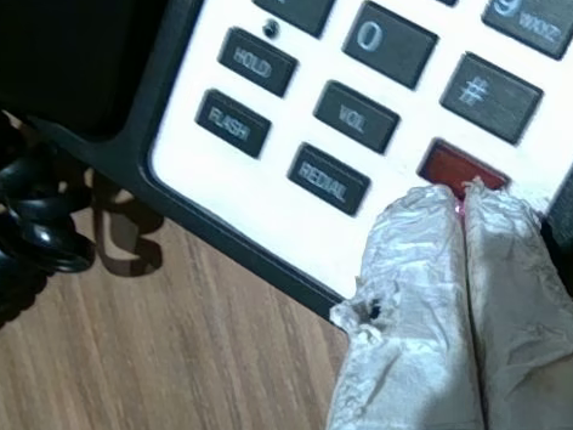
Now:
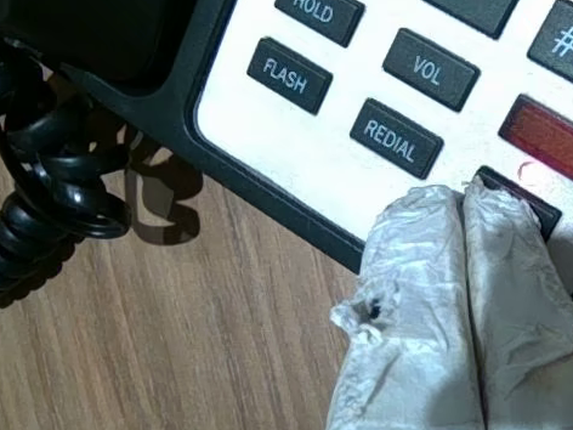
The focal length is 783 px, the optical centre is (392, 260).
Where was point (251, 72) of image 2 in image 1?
[199, 120]
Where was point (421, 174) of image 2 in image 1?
[351, 211]
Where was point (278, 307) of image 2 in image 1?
[236, 332]
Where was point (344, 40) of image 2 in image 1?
[280, 91]
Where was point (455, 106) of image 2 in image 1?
[379, 149]
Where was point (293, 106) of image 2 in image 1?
[237, 150]
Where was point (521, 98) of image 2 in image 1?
[436, 141]
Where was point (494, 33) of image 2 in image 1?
[411, 84]
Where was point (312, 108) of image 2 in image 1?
[254, 153]
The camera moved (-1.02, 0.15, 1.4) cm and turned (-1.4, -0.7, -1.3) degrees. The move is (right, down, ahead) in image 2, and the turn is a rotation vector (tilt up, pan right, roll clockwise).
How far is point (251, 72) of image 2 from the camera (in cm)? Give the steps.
In image 1: (199, 120)
Lens distortion: small
With the camera's turn undone = (199, 120) rotated by (1.4, 0.7, 1.3) degrees = (212, 96)
Parallax in x = 212 - 251 = -39 px
Pixels from centre = 212 - 392 = -180 px
Depth = (focal length × move right - pixels from centre × move ahead) / parallax = (783 × (-1.02) - (-180) × 1.4) / (-39) = (-798.66 - (-252)) / (-39) = -546.66 / (-39) = 14.0 cm
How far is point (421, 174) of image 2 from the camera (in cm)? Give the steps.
In image 1: (351, 211)
Lens distortion: small
With the camera's turn undone = (351, 211) rotated by (1.4, 0.7, 1.3) degrees = (362, 191)
Parallax in x = 362 - 421 = -59 px
Pixels from centre = 362 - 392 = -30 px
Depth = (focal length × move right - pixels from centre × move ahead) / parallax = (783 × (-1.02) - (-30) × 1.4) / (-59) = (-798.66 - (-42)) / (-59) = -756.66 / (-59) = 12.8 cm
